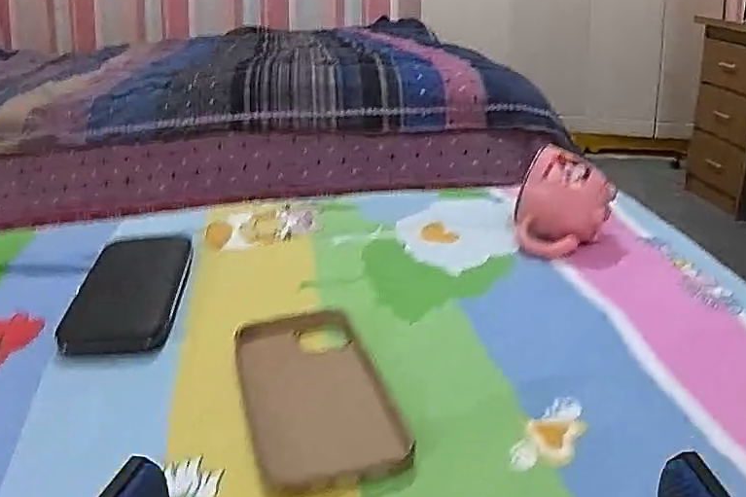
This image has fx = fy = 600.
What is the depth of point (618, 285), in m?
0.451
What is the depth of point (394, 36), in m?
2.044
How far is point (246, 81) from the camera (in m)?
1.183
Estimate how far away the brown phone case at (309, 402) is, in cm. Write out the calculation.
True size ≈ 8.0 cm
Edges: (244, 416), (386, 387)
Apparent size = √((386 − 244)² + (416 − 387)²) = 145 px
Distance from the camera = focal length × true size ÷ apparent size = 600 × 8.0 ÷ 145 = 33.1 cm
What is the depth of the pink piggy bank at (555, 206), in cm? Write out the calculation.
True size ≈ 8.2 cm
Edges: (519, 188), (603, 230)
Apparent size = √((603 − 519)² + (230 − 188)²) = 94 px
Distance from the camera = focal length × true size ÷ apparent size = 600 × 8.2 ÷ 94 = 52.3 cm
